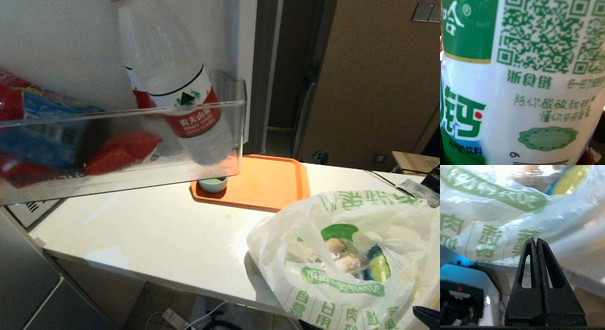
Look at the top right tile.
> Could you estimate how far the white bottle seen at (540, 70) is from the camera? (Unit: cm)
That's 5.4 centimeters.
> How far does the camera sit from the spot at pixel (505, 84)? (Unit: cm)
I'd estimate 5.6 centimeters.
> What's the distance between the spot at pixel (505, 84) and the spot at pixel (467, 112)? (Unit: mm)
It comes to 13 millimeters.
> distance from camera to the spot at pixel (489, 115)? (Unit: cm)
That's 6.0 centimeters.
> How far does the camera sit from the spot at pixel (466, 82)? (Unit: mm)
59 millimeters from the camera.
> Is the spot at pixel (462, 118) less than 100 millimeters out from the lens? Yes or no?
yes
